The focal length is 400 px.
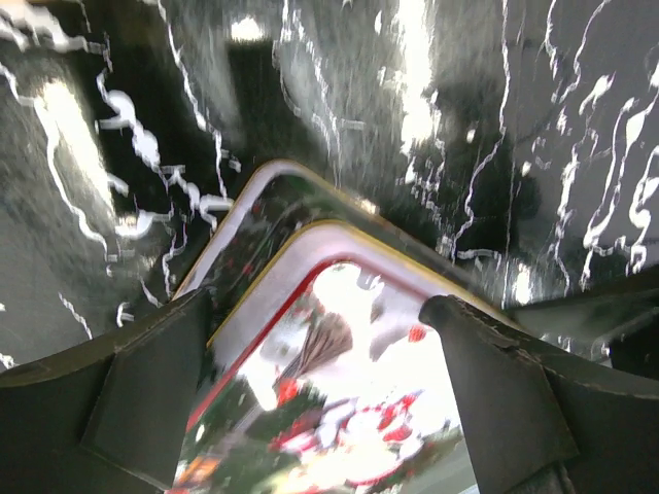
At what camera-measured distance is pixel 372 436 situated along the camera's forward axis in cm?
19.2

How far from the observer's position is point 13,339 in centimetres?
17.5

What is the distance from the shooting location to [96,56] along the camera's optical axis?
5.28 inches

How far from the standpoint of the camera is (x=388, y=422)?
0.189 metres

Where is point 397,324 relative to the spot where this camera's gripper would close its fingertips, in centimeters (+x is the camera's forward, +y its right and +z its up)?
(0.1, 2.7, -0.8)

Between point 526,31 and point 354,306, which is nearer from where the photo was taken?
point 354,306

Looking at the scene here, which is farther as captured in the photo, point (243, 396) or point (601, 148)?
point (601, 148)

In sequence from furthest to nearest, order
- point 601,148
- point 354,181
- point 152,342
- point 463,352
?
point 601,148
point 354,181
point 463,352
point 152,342

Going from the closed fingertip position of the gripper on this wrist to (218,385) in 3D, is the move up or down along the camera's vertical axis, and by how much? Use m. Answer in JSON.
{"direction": "down", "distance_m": 0.027}

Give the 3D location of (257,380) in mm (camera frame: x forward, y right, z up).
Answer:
(142, -26, -46)

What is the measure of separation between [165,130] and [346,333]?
0.103m

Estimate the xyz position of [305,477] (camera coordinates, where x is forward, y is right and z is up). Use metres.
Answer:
(0.193, -0.012, -0.109)

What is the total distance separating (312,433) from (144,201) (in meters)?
0.121

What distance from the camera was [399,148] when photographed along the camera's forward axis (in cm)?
19.4

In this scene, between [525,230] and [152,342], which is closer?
[152,342]

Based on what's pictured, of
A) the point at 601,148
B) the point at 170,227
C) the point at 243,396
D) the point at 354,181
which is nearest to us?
the point at 243,396

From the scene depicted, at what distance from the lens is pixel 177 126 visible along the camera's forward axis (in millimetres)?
154

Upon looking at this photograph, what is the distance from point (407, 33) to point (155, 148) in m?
0.113

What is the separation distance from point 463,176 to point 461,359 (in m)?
0.122

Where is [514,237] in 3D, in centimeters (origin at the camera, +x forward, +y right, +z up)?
(25.7, 11.8, 0.9)

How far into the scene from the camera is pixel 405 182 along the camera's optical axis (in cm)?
20.5

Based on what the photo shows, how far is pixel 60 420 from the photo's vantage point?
2.52 inches

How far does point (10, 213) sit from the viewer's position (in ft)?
0.491

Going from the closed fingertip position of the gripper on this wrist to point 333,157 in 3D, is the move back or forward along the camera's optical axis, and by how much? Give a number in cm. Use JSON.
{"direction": "forward", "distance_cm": 3.5}

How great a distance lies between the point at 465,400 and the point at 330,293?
52 millimetres

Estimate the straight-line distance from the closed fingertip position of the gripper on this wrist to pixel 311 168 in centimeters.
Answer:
6.6

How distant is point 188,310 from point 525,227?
21.7cm
